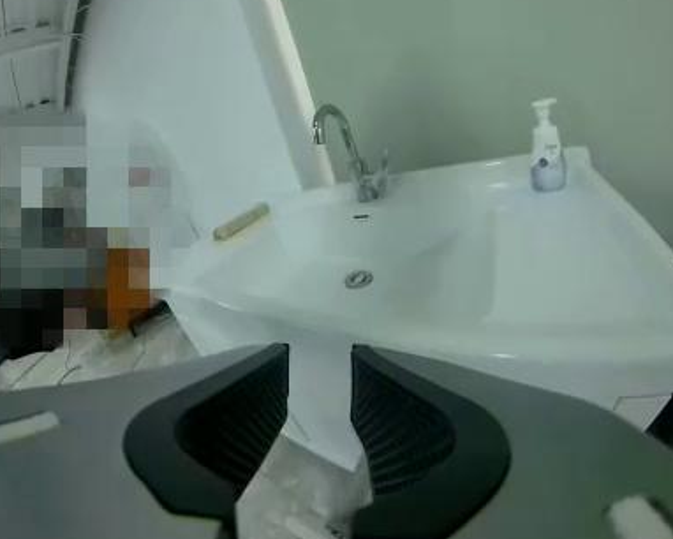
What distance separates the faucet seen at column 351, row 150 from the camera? About 60.4 cm
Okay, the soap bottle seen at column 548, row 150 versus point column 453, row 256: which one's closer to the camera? The soap bottle seen at column 548, row 150
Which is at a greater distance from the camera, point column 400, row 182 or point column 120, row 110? Point column 120, row 110
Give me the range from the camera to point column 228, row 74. About 71.7 cm
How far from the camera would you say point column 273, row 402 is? About 9.7 cm
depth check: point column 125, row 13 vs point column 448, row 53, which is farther Point column 125, row 13
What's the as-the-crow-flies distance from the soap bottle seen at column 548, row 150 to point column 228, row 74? About 95.3 cm
